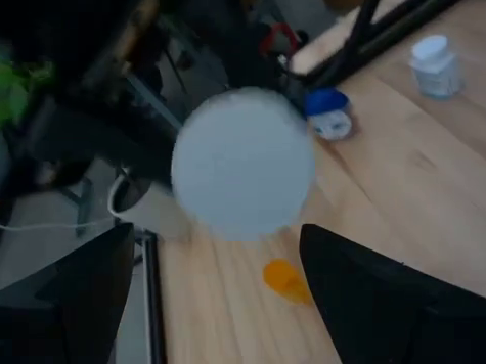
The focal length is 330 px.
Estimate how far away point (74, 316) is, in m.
0.06
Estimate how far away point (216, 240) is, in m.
0.61
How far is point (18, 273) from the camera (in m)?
3.19
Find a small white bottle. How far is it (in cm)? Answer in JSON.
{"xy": [434, 63], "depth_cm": 44.9}
